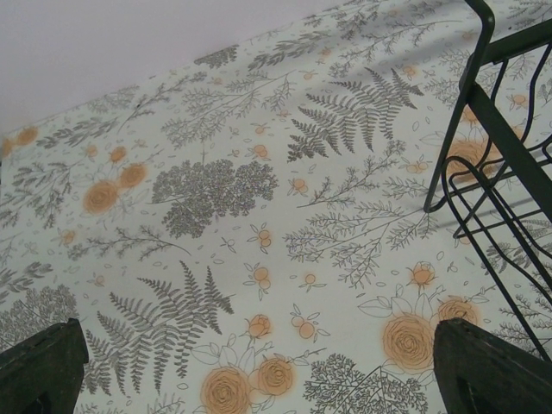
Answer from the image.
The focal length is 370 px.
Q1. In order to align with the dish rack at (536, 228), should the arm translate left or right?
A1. Right.

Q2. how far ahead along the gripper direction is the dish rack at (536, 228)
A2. 19.5 cm.

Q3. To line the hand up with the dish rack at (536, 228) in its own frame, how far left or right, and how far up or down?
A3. Right by 22.8 cm / down by 7.1 cm.

